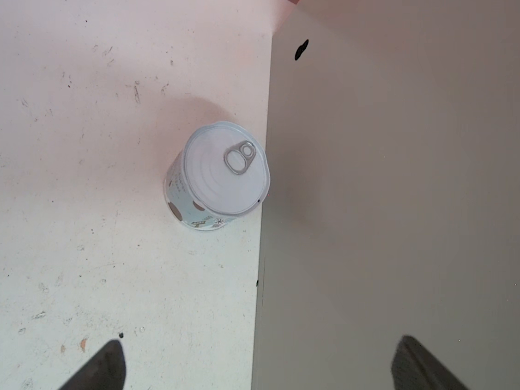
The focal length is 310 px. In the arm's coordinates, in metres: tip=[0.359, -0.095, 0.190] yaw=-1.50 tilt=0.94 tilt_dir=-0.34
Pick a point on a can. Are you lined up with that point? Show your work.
Can: at (215, 184)
Going straight down, the gripper lands at: (142, 331)
Error right in the picture ~ 0.031 m
Error up in the picture ~ 0.098 m
Picture right, in the arm's axes = (cos(yaw), sin(yaw)) = (cos(-1.50), sin(-1.50)) = (0.071, -0.997)
Picture up, in the arm's axes = (-sin(yaw), cos(yaw)) = (0.997, 0.071)
Move = error right * picture right + error up * picture up = 0.031 * (0.071, -0.997) + 0.098 * (0.997, 0.071) = (0.100, -0.024) m
Target = tip + move = (0.359, -0.095) + (0.100, -0.024) = (0.459, -0.119) m
Distance to move = sqrt(0.100**2 + (-0.024)**2) = 0.103 m
Lined up (within 0.02 m)? 0.103 >= 0.02, so no
